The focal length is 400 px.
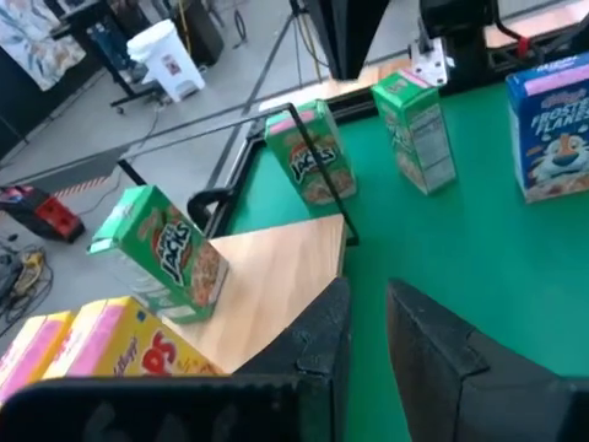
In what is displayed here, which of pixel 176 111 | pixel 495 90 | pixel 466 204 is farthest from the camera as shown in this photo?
pixel 176 111

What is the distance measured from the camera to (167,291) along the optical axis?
1.199 feet

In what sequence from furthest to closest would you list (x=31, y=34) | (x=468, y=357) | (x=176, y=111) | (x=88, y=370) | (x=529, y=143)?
(x=31, y=34) → (x=176, y=111) → (x=529, y=143) → (x=88, y=370) → (x=468, y=357)

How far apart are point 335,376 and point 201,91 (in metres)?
4.03

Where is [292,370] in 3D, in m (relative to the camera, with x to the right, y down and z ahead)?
(0.000, 0.022, 0.060)

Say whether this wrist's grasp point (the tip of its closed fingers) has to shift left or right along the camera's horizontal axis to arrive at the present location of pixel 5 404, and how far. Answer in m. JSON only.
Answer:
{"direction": "left", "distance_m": 0.047}

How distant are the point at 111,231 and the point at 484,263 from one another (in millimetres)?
329

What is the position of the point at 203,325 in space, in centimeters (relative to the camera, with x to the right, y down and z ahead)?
(-8.8, 10.2, 39.6)

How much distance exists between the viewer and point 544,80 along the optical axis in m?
0.30

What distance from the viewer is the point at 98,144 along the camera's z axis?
393.2 cm

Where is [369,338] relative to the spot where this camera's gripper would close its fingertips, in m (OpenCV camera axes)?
(0.048, 0.086, 0.248)

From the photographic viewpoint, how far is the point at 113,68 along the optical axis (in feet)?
13.52

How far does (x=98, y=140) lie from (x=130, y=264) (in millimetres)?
4154

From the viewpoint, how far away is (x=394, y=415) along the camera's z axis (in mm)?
300

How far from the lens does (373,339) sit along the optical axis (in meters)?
0.35

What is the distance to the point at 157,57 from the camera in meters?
3.63

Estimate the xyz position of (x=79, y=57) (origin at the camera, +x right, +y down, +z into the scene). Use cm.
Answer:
(-290.8, -222.6, 567.9)

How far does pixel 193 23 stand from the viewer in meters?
4.02

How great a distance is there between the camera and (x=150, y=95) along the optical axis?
171.86 inches

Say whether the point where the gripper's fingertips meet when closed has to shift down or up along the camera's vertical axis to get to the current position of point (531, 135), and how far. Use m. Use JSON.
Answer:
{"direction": "up", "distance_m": 0.095}

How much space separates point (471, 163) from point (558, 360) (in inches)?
9.74

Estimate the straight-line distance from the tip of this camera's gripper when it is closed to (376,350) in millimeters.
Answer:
260

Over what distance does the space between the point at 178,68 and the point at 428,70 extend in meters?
3.56

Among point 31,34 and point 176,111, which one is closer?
point 176,111

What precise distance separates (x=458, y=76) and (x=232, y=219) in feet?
1.26

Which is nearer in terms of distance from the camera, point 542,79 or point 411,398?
point 411,398

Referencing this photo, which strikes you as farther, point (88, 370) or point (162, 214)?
point (162, 214)
